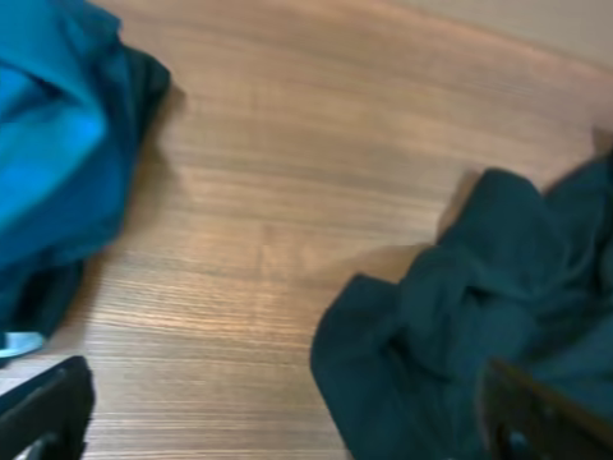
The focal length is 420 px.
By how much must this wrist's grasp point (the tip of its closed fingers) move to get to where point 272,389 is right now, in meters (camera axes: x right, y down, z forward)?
(-0.022, 0.095, 0.239)

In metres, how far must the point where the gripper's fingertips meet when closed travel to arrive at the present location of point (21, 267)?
0.23

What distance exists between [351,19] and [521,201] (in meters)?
0.26

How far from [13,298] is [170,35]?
0.27 meters

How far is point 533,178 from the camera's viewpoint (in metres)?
0.47

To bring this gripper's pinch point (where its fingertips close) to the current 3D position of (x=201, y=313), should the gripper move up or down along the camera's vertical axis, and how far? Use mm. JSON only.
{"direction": "down", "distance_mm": 34}

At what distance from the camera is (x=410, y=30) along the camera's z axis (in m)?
0.47

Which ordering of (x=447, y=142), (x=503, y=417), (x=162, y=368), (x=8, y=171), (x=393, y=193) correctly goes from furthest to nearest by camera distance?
(x=447, y=142) > (x=393, y=193) > (x=162, y=368) > (x=8, y=171) > (x=503, y=417)

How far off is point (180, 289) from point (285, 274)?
8.9 cm

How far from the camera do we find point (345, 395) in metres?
0.35

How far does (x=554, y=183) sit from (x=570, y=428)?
48.3 centimetres

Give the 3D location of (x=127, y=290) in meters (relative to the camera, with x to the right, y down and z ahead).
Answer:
(-0.141, 0.048, 0.320)

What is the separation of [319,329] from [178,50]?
28.7 centimetres

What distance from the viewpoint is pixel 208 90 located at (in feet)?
1.25

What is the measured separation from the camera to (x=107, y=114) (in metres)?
0.27

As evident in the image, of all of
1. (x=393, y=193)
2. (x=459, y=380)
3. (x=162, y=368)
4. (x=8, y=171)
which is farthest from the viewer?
(x=393, y=193)

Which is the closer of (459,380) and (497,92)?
(459,380)

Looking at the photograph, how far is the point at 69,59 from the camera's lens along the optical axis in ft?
0.79

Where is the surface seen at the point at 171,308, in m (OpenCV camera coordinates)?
(-0.108, 0.063, 0.327)

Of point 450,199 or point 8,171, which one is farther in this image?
point 450,199

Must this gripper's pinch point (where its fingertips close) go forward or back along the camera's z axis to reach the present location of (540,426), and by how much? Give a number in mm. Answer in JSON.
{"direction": "back", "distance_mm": 21}

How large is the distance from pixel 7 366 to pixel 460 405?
0.35 m

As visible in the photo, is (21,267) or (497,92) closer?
(21,267)

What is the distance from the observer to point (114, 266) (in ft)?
1.05

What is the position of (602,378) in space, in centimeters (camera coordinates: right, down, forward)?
(28.7, 14.5, 41.1)

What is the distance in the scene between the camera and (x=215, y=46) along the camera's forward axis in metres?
0.40

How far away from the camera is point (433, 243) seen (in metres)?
0.41
